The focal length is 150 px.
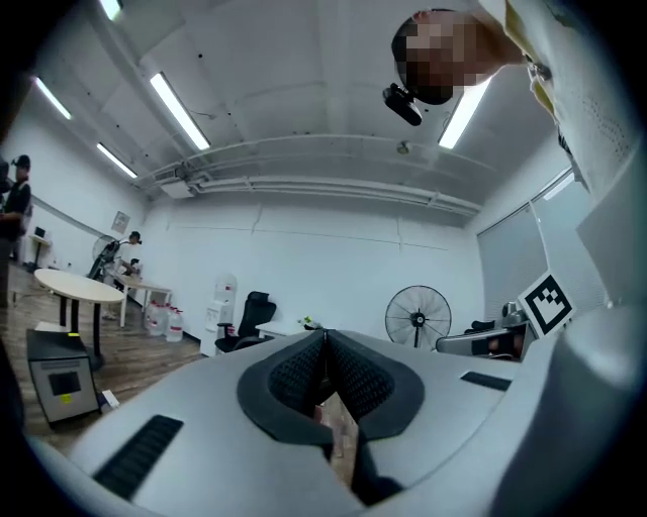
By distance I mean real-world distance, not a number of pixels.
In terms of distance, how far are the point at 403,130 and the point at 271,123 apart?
316.9cm

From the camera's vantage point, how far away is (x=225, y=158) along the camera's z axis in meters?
3.81

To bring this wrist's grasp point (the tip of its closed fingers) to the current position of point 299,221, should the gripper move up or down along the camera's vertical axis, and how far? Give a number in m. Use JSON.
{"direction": "up", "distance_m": 0.930}

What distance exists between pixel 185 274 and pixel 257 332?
2.99 m

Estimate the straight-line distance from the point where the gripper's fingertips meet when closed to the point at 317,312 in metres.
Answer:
3.06

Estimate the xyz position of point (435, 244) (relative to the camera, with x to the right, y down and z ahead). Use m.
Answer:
(2.712, -0.299, 3.328)

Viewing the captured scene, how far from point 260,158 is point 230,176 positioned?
4.409 ft

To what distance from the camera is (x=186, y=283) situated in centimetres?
340.4

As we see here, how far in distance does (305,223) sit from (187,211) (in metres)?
4.50

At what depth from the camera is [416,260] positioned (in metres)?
3.23

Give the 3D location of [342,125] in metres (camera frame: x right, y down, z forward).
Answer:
(0.398, -3.167, 3.020)

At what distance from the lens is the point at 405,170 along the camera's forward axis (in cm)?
325.0

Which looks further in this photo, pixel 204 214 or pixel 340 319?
pixel 204 214

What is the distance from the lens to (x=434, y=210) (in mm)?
3674

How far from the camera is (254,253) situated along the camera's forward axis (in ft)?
11.43

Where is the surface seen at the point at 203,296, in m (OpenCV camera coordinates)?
(-3.097, 1.007, 3.240)

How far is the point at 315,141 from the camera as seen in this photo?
3308mm

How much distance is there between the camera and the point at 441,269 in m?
3.12

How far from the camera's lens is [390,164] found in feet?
10.56

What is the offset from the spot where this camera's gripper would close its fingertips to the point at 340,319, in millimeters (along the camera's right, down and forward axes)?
(280, 1194, 2796)

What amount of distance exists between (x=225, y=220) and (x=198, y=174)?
5.921 ft

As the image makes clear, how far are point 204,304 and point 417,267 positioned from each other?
5185 mm

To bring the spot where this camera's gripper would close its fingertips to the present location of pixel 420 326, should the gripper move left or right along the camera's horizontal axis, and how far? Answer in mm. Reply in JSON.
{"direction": "right", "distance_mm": 1577}
